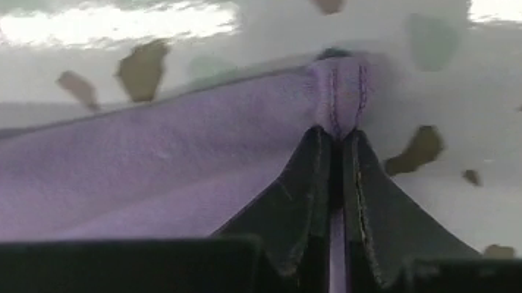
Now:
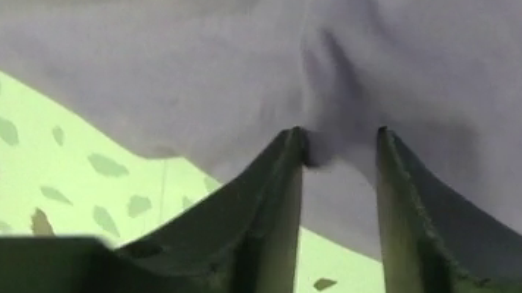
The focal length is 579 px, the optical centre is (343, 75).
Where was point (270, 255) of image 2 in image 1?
on the gripper
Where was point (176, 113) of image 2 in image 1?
out of view
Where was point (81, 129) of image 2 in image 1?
out of view
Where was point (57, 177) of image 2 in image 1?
out of view
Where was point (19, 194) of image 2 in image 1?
out of view
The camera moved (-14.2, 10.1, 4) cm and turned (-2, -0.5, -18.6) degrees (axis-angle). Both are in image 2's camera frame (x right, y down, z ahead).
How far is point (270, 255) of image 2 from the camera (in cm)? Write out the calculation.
In image 1: it moves with the camera, so can't triangulate
Estimated depth ≈ 8.9 cm
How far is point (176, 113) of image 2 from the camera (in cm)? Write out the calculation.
In image 1: out of view, so can't triangulate
Estimated depth ≈ 20.6 cm
